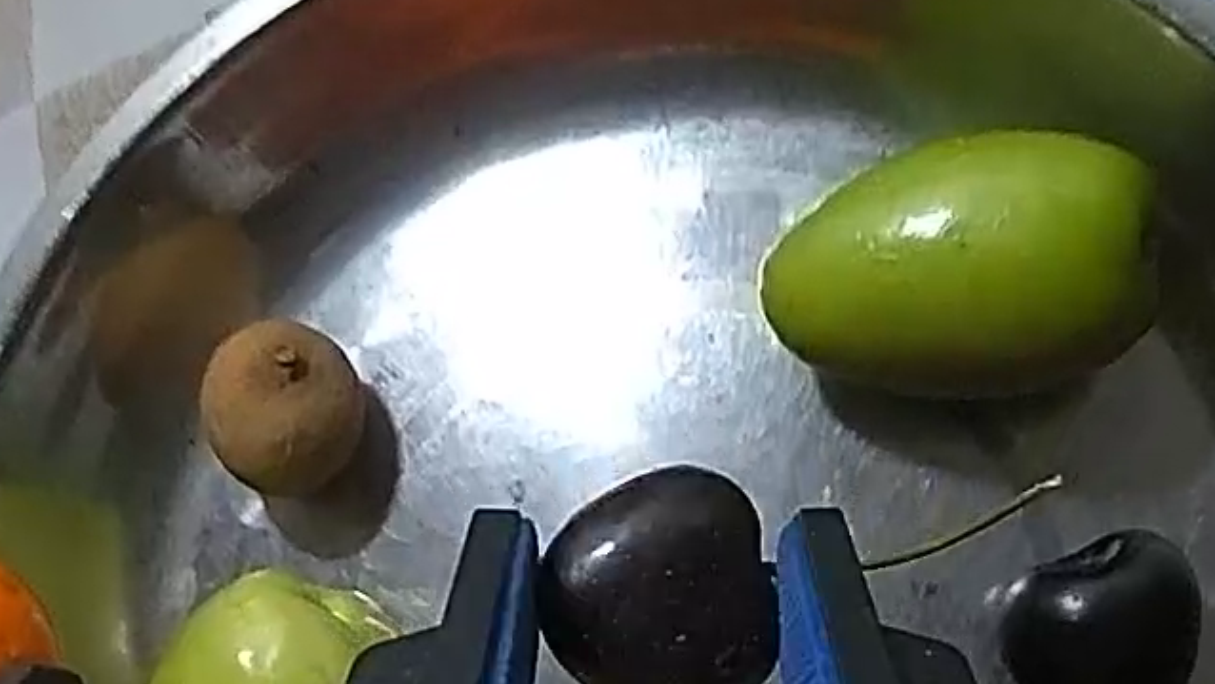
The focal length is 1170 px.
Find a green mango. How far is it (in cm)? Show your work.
Pixel: (960, 261)
Edge pixels: (760, 265), (1155, 265)
Span in pixels = 1155 - 760 = 395 px
Real span ≈ 5.4 cm
Depth = focal length · real span / span in pixels = 1170 · 5.4 / 395 = 16.0 cm
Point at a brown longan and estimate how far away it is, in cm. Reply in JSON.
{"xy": [284, 408], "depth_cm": 16.6}
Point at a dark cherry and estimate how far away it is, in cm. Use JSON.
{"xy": [661, 589], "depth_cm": 11.8}
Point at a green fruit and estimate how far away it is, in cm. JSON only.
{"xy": [252, 681], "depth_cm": 14.0}
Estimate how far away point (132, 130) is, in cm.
17.4
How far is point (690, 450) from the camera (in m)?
0.177
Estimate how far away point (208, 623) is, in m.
0.147
